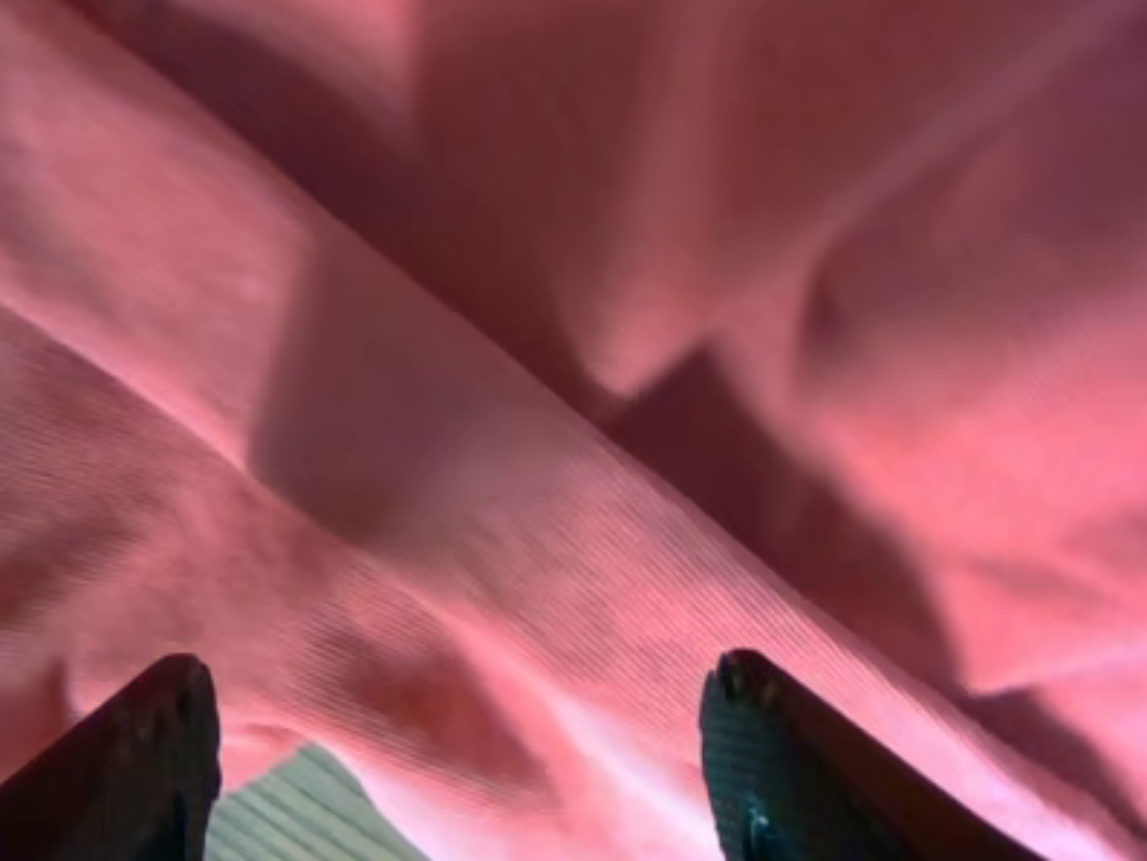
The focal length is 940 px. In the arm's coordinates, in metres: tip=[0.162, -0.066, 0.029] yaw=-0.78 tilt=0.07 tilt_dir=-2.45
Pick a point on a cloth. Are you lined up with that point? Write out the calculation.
Cloth: at (310, 316)
Spot straight below the gripper: (455, 563)
Error right in the picture ≈ -0.017 m
Error up in the picture ≈ 0.028 m
Picture right, in the arm's axes = (cos(yaw), sin(yaw)) = (cos(-0.78), sin(-0.78)) = (0.711, -0.703)
Picture up, in the arm's axes = (-sin(yaw), cos(yaw)) = (0.703, 0.711)
Move = error right * picture right + error up * picture up = -0.017 * (0.711, -0.703) + 0.028 * (0.703, 0.711) = (0.008, 0.032) m
Target = tip + move = (0.162, -0.066) + (0.008, 0.032) = (0.170, -0.034) m
Length of the move = sqrt(0.008^2 + 0.032^2) = 0.033 m
Lined up (within 0.02 m)? 0.033 >= 0.02, so no
